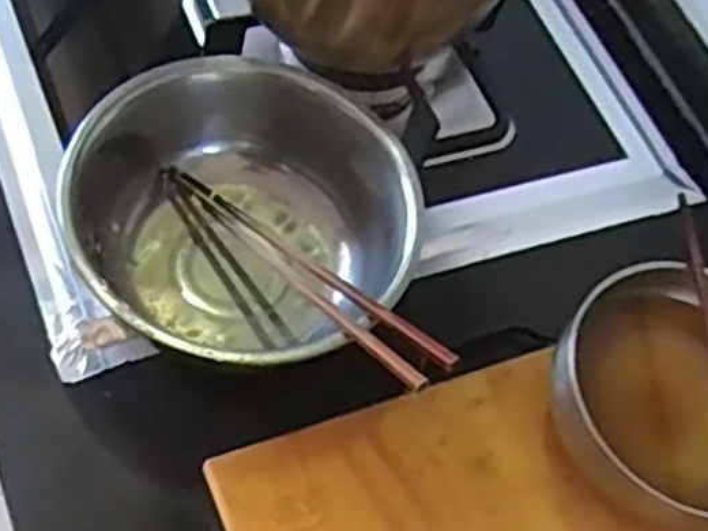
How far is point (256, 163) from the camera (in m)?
0.477
